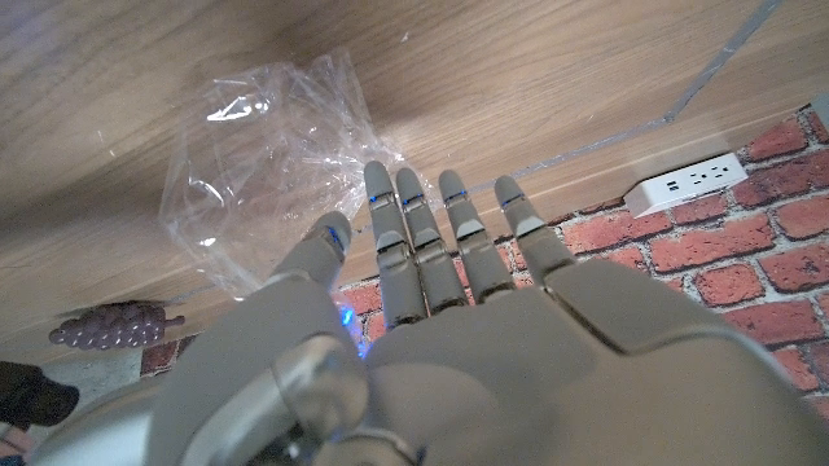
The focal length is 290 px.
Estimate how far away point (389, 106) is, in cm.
20.1
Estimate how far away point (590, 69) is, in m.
0.216
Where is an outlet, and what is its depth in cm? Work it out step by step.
Position in the image: (669, 189)
Endpoints: (680, 170), (690, 200)
Span in the image = sqrt((690 - 680)**2 + (200 - 170)**2) = 32 px
Real span ~ 4.9 cm
Distance from the camera = focal length * real span / span in the image = 290 * 4.9 / 32 = 44.4 cm
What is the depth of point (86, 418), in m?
0.108
